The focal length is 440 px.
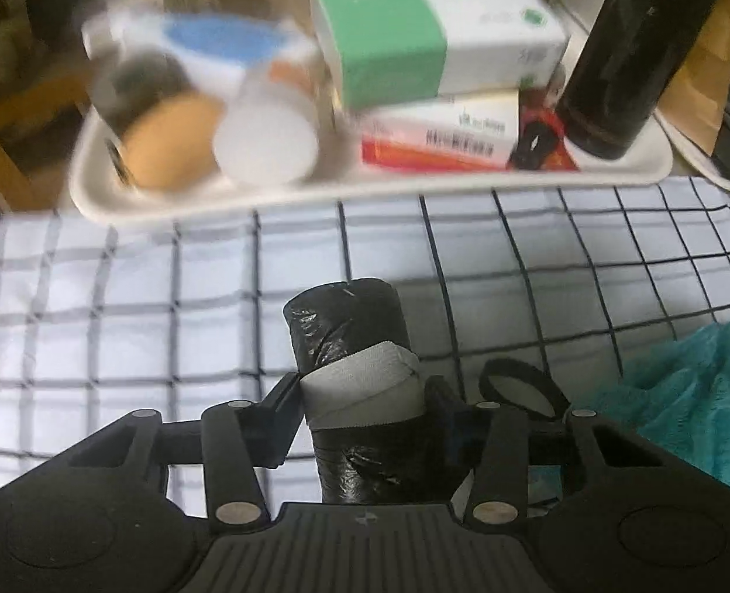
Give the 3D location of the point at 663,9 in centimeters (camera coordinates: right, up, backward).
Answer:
(16.8, 16.0, -16.0)

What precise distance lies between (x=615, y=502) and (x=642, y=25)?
25.2 centimetres

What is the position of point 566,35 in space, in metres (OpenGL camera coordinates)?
(0.113, 0.145, -0.191)

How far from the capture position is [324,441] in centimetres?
13.2

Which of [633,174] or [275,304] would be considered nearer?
[275,304]

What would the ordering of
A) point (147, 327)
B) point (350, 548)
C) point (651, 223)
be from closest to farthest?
point (350, 548) < point (147, 327) < point (651, 223)

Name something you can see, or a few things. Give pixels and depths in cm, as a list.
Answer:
- checked cloth (135,293): 20.7 cm
- black garbage-bag roll (352,363): 13.4 cm
- teal bath pouf (720,392): 10.1 cm
- white tray (369,188): 23.0 cm

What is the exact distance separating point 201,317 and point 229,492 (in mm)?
151

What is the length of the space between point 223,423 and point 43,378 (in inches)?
6.65

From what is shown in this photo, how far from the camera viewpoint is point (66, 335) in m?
0.19

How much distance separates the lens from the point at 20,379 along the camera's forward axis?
0.596 feet

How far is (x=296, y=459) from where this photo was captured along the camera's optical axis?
180 millimetres

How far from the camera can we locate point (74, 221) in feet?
0.73

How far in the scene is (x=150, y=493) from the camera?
61mm

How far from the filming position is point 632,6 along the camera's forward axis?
17.2 centimetres

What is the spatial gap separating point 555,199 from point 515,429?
0.20m

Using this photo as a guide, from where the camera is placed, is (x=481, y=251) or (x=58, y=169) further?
(x=58, y=169)

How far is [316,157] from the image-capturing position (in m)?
0.21
